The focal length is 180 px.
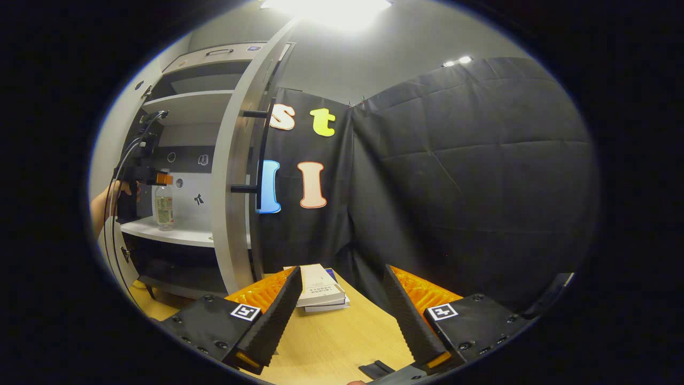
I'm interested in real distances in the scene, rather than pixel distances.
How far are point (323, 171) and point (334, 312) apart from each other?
0.882 meters

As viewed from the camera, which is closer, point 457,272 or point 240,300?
point 240,300

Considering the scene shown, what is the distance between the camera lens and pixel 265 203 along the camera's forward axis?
77.8 cm

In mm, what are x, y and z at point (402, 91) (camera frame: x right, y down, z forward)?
(381, -742, 827)

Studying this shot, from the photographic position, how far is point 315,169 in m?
1.023

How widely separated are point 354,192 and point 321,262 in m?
0.573

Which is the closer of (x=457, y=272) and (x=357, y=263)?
(x=457, y=272)

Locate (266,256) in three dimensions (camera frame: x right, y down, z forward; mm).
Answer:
(-421, 388, 832)

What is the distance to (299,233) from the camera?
37.56 inches

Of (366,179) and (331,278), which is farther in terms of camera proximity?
(366,179)

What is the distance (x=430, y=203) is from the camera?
72.2cm

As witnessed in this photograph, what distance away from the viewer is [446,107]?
0.616 meters

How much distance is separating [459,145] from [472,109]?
0.221m

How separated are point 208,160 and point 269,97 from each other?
41.2 centimetres

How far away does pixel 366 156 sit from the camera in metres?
1.058

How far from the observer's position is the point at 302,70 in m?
1.055

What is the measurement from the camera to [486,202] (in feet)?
1.656

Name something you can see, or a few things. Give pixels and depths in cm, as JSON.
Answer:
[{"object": "black cloth wall", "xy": [453, 186], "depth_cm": 62.8}]
